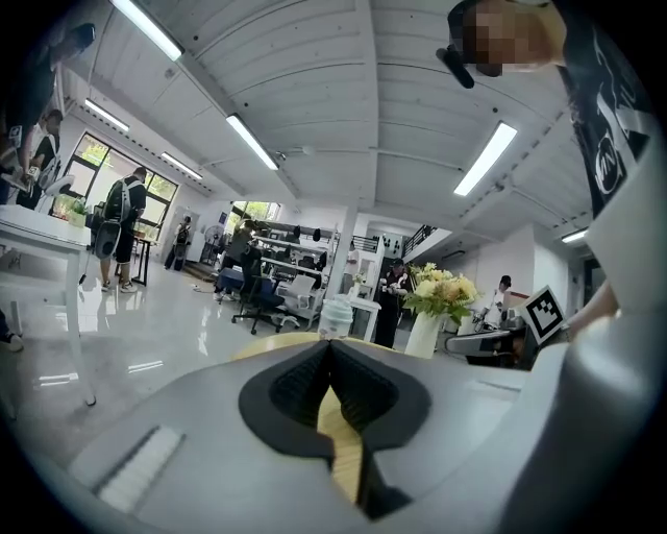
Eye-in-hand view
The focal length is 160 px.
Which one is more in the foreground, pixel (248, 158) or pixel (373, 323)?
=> Pixel (373, 323).
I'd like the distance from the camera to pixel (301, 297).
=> Approx. 8.4 feet.
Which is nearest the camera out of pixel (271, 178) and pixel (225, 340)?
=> Pixel (225, 340).
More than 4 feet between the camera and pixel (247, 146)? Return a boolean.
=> True
